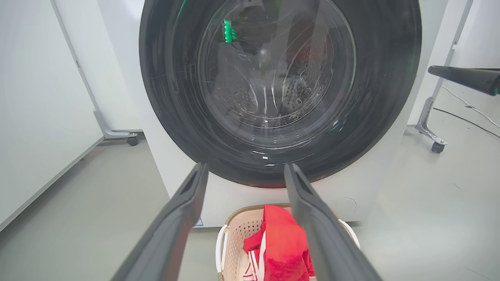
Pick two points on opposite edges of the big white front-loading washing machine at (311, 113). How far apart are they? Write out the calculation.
Actual size ≈ 56.6 cm
Edges: (139, 113), (409, 113)
Size in pixels = 409 - 139 = 270 px
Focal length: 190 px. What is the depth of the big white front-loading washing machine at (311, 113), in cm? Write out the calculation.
Distance from the camera = focal length × actual size / size in pixels = 190 × 56.6 / 270 = 39.8 cm
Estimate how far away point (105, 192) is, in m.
0.769
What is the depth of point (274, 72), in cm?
38.2
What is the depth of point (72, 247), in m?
0.563
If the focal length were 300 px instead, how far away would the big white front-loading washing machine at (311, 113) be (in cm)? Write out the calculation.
Distance from the camera = focal length × actual size / size in pixels = 300 × 56.6 / 270 = 62.9 cm
